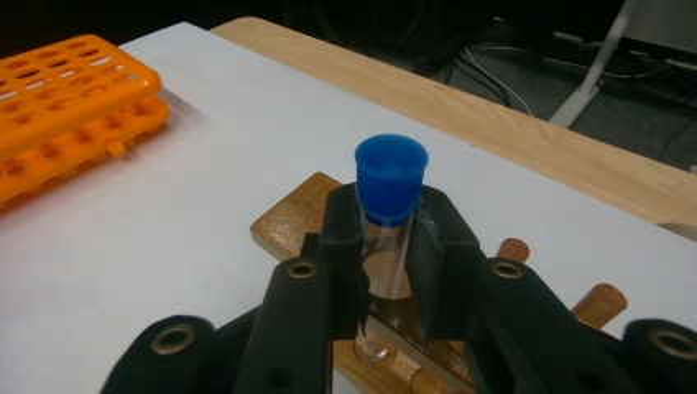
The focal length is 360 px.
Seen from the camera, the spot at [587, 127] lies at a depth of 128.2 cm.
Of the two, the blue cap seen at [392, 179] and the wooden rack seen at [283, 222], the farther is the wooden rack.
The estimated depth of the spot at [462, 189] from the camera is 24.4 cm.
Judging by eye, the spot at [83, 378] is 16.8 cm from the camera.
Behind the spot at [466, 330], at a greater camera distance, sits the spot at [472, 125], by 25.1 cm.
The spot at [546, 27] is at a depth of 130.5 cm.
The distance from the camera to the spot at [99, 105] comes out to 24.4 cm.
